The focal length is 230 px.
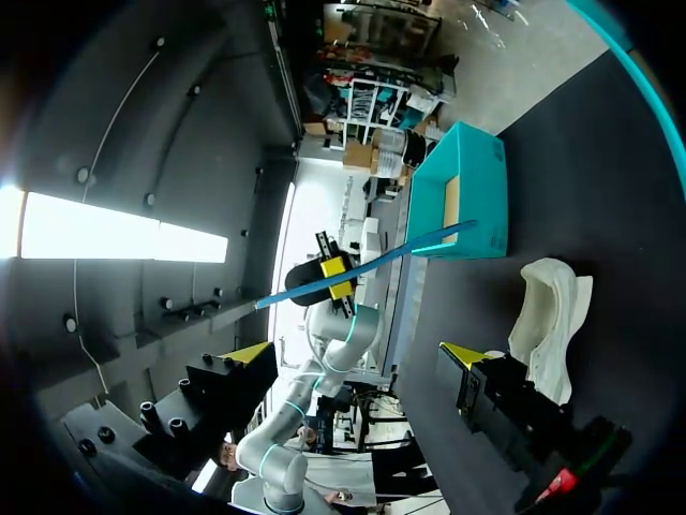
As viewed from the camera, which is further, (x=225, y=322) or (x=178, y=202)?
(x=225, y=322)

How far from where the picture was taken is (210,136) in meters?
2.459

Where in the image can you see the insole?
[408,248]

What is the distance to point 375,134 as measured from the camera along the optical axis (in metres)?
2.639

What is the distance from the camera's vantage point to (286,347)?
2.129m

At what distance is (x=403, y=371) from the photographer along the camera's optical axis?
948mm

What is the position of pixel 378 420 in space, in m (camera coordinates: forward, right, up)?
(1.651, 0.186, -1.381)

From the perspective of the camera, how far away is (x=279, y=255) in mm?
4761

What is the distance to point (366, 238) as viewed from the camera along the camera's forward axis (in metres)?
2.248

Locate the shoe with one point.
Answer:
(552, 323)

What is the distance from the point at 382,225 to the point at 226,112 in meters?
3.175

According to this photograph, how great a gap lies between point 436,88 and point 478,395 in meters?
3.305

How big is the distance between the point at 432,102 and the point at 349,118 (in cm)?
152.1

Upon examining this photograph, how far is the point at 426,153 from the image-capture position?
1.461 metres

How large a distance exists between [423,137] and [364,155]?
4.023 feet

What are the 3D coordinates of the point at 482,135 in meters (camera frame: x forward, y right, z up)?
(0.411, 0.296, 0.305)

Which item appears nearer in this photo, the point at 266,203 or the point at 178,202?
the point at 178,202

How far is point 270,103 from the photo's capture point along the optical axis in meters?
3.023

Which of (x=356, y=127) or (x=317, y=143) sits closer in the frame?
(x=356, y=127)
